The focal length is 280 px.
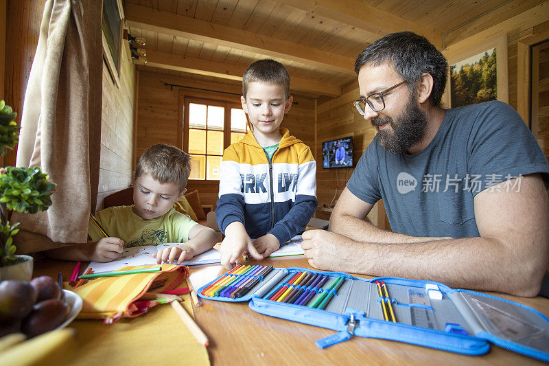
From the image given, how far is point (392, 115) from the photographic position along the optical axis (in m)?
1.07

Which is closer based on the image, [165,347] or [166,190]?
[165,347]

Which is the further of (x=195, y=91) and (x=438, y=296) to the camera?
(x=195, y=91)

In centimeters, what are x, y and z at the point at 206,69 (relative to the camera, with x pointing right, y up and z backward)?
(-109, 181, -448)

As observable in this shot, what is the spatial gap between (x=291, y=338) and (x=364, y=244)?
43cm

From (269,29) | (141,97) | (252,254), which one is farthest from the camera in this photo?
(141,97)

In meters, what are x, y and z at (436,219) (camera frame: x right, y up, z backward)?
(0.59, -0.13, -1.02)

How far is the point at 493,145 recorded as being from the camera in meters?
0.83

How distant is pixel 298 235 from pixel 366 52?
80cm

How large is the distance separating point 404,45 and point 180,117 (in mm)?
4625

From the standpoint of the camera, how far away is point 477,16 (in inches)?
129

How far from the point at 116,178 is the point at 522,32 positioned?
428 cm

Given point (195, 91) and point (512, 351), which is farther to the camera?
point (195, 91)

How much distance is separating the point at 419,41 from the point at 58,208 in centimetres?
128

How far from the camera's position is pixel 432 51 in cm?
107

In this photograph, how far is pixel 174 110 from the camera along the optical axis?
5074 mm

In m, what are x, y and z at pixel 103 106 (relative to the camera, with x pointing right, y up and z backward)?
(-1.13, 0.51, -1.85)

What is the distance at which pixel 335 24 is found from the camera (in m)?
3.56

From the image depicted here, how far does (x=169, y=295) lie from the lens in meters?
0.53

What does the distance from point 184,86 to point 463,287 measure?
5.35 metres

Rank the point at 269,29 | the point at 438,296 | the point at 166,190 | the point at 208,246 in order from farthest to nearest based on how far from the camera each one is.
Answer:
the point at 269,29 → the point at 166,190 → the point at 208,246 → the point at 438,296

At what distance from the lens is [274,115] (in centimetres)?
120

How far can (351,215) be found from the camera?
1.18 meters
